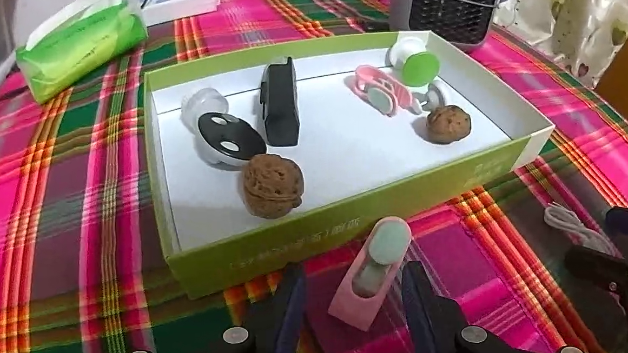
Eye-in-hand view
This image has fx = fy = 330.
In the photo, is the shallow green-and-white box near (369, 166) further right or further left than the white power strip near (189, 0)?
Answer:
Right
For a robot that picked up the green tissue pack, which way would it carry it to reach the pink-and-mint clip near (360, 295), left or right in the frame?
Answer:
Right
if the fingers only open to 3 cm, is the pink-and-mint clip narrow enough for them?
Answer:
Yes
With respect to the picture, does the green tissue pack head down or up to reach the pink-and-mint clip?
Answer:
Down
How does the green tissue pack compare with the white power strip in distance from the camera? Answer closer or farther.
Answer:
Closer
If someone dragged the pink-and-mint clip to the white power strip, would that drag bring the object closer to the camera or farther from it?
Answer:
Farther
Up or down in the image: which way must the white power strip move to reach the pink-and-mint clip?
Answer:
Down
